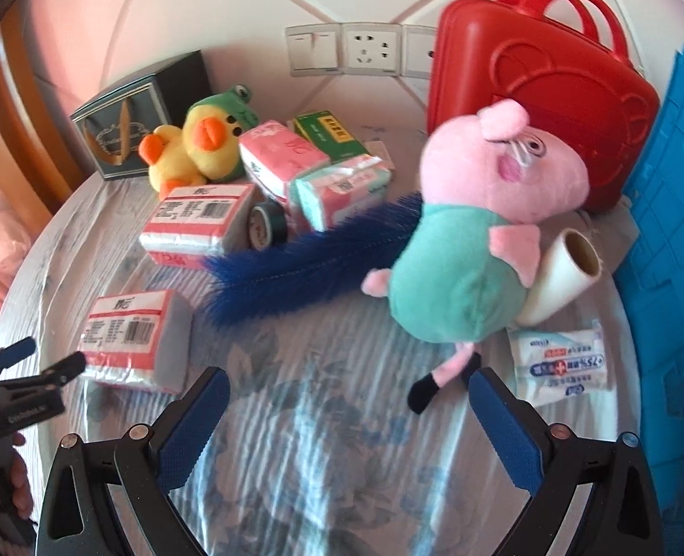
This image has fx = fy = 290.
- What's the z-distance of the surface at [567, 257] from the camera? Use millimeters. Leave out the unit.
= 153
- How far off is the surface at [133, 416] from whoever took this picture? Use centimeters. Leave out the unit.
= 20
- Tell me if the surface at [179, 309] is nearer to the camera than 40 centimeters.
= yes
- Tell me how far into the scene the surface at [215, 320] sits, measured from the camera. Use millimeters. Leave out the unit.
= 251
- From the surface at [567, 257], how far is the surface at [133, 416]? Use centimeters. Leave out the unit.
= 38
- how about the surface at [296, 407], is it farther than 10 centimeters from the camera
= yes
